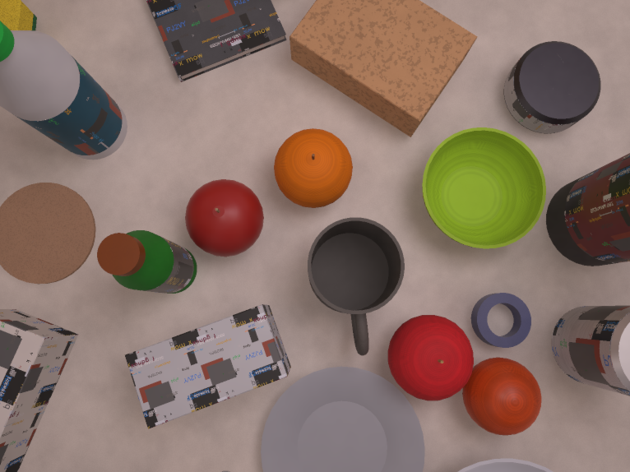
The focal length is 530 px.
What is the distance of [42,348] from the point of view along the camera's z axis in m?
0.45

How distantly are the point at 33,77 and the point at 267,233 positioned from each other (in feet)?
0.78

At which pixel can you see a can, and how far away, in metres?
[552,87], 0.509 metres

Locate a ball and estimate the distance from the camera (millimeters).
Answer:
(502,396), 440 millimeters

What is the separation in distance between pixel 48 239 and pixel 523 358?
0.47m

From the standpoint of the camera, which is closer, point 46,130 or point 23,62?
point 23,62

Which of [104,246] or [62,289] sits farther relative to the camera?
[62,289]

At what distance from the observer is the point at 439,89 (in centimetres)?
49.5

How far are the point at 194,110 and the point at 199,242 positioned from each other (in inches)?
5.96

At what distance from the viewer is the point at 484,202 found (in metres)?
0.53

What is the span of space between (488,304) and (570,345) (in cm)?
7.7

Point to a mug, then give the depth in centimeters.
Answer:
(355, 270), 51.5 centimeters

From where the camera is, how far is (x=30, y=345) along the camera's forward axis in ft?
1.46

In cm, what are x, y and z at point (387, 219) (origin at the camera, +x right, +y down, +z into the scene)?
(7.2, -1.6, 52.6)

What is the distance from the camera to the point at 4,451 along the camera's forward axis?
451mm

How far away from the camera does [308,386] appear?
0.49 m

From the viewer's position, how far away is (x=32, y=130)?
0.54 m

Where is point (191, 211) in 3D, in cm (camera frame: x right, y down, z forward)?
(-10.9, -2.1, 46.9)

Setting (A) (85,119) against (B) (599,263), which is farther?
(B) (599,263)

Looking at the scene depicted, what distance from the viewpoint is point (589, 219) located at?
44.7cm
